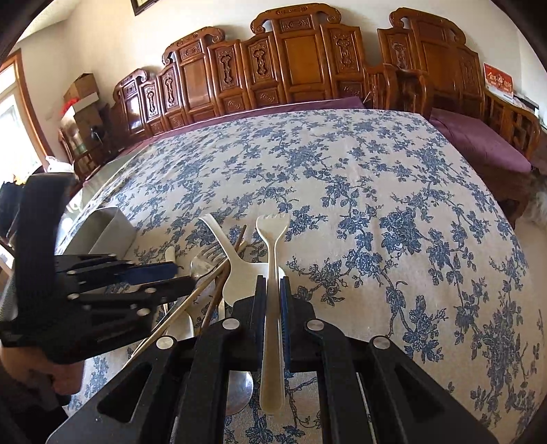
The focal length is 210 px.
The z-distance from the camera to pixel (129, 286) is 21.8 cm.
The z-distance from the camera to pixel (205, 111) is 124.0 cm.
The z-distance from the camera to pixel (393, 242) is 19.1 cm.
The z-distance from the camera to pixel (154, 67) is 112.9 cm.
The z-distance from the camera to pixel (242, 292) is 17.6 cm.
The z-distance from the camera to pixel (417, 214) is 20.8 cm.
